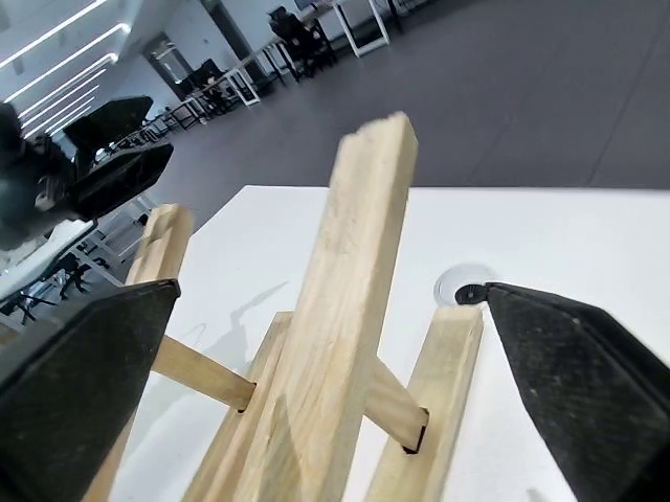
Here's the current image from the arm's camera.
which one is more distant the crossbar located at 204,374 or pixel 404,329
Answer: pixel 404,329
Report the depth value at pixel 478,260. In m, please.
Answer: 0.311
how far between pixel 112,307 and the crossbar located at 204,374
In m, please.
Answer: 0.190
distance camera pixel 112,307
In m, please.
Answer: 0.070
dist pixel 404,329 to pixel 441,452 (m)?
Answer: 0.120
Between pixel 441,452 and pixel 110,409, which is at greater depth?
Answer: pixel 441,452
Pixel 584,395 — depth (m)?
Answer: 0.061
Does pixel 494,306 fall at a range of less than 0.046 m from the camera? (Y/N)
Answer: N
